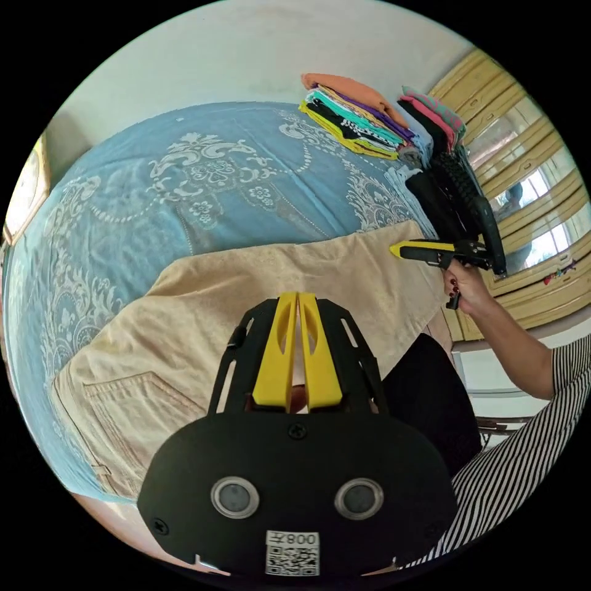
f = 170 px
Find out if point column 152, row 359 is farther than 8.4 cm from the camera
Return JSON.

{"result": true}

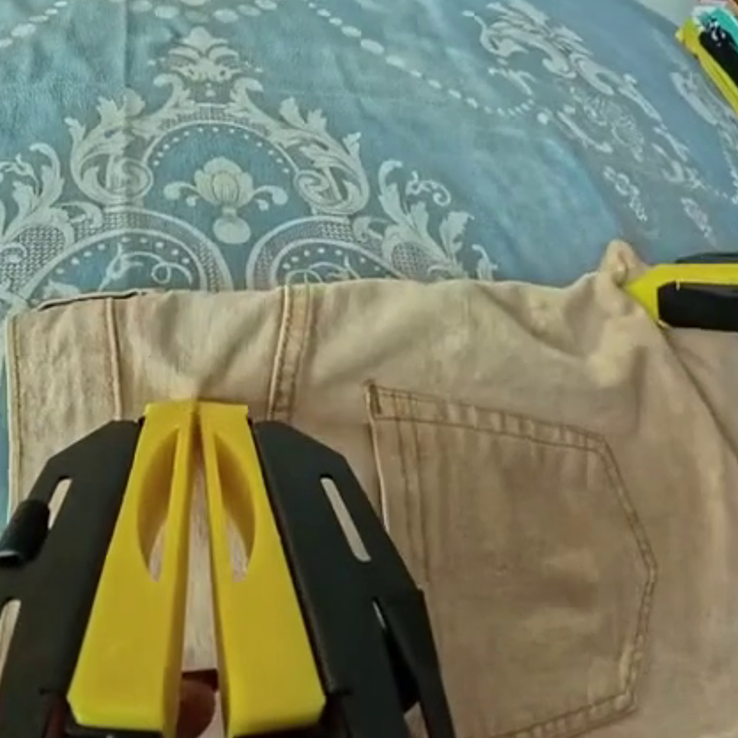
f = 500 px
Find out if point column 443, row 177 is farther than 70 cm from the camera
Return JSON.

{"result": false}

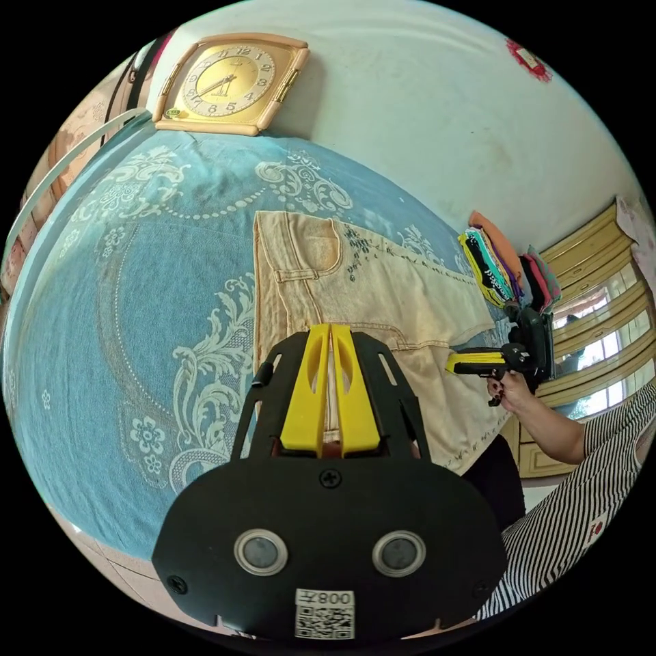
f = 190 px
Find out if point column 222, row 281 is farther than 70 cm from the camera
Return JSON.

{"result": false}

